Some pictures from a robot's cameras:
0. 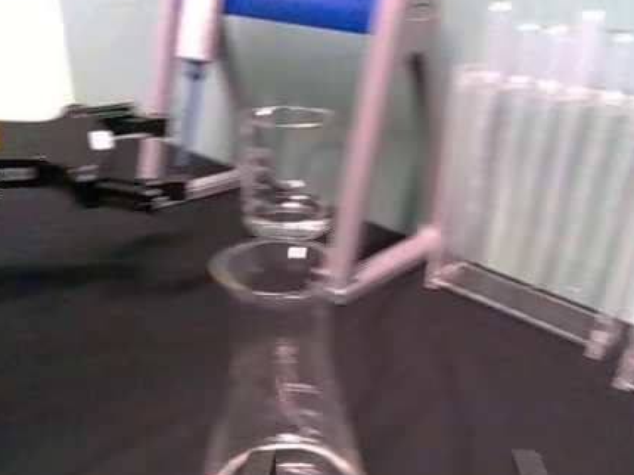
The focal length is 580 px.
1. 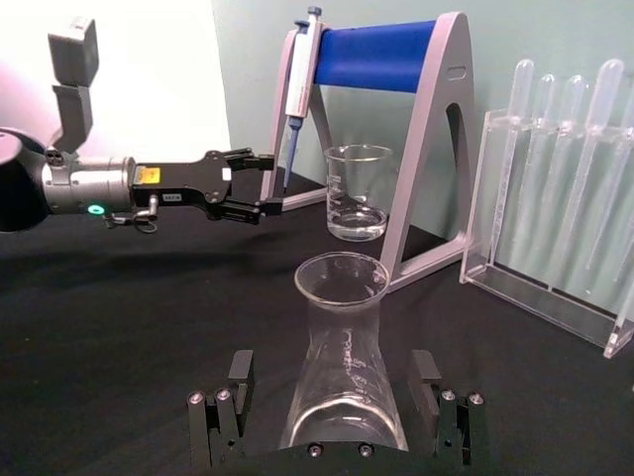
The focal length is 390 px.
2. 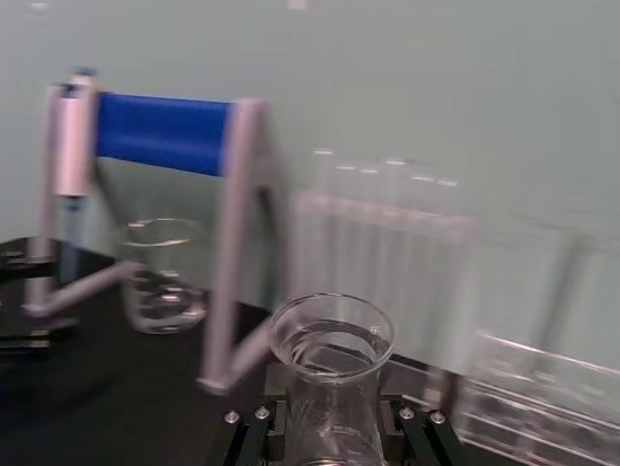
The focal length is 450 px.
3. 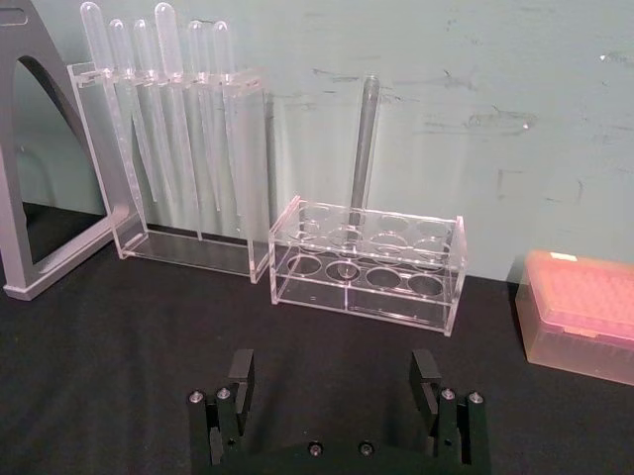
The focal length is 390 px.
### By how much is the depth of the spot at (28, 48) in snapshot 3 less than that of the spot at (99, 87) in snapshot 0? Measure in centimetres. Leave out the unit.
65.4

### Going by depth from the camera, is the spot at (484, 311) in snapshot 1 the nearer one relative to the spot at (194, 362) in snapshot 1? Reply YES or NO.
NO

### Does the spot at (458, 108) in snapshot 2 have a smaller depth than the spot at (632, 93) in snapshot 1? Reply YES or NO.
NO

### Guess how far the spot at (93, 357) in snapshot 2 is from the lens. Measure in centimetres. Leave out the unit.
46.9

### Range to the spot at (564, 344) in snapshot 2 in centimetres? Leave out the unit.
40.2

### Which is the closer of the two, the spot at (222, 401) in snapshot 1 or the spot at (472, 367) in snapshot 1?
spot at (222, 401) in snapshot 1

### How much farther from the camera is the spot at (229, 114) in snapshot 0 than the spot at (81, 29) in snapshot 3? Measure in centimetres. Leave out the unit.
39.0

